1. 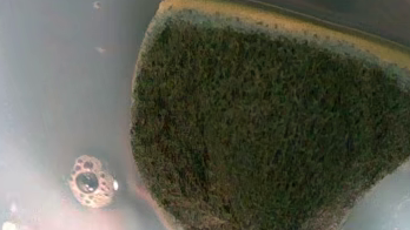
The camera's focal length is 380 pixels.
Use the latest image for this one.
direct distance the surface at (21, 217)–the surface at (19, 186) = 0.3 inches
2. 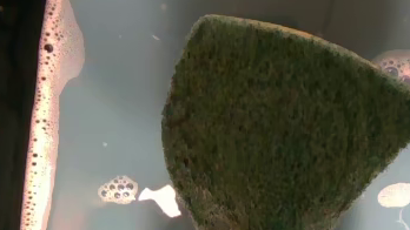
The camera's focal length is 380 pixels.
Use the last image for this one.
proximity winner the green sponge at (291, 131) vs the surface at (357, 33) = The green sponge at (291, 131)
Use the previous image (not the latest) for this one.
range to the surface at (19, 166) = 4.2 inches
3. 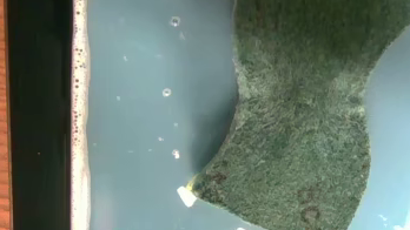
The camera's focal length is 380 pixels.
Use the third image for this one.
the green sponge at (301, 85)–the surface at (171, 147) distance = 2.7 inches
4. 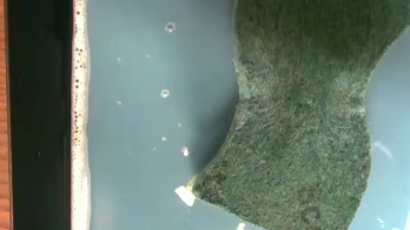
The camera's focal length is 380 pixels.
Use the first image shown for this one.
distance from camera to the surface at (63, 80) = 4.0 inches
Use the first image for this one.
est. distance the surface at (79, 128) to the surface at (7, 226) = 1.4 inches
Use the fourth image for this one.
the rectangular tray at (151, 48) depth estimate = 6.9 inches
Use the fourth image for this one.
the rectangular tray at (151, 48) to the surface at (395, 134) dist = 4.6 inches
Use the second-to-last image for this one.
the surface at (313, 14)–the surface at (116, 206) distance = 5.0 inches
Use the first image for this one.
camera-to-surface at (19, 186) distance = 4.3 inches
